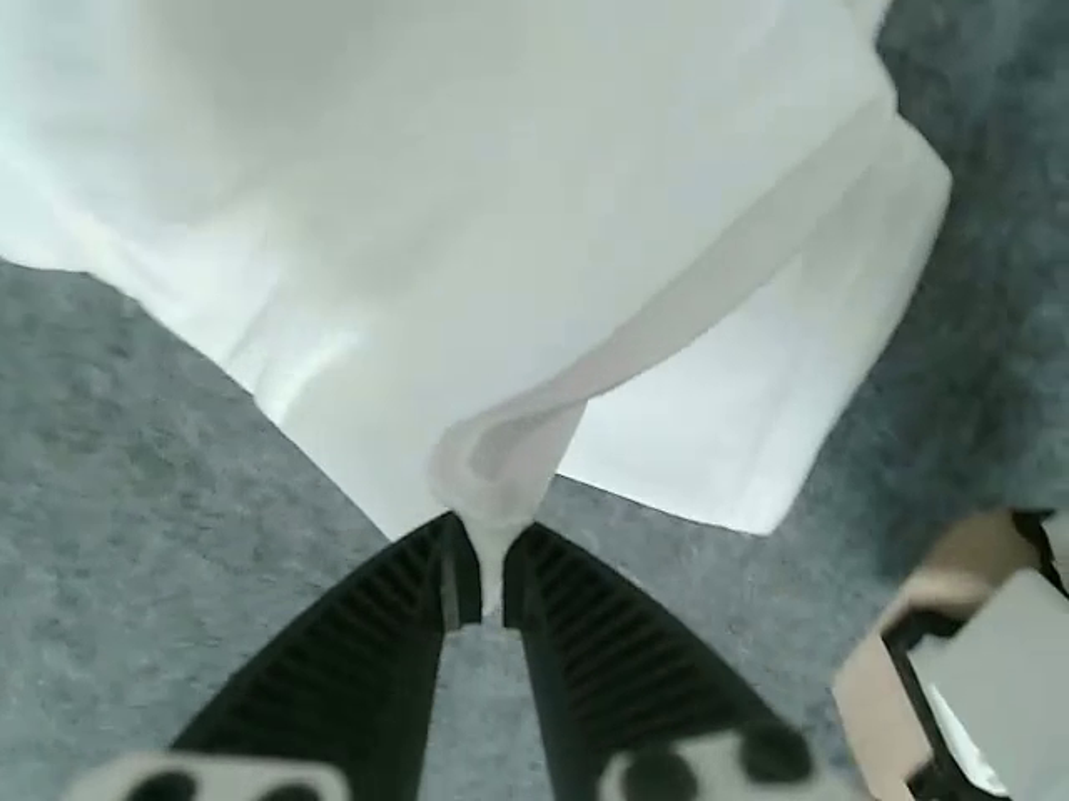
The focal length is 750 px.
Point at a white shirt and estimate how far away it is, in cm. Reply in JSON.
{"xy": [503, 301], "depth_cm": 18.0}
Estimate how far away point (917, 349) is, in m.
0.199
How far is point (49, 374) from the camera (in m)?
0.205
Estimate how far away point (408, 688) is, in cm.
9.4
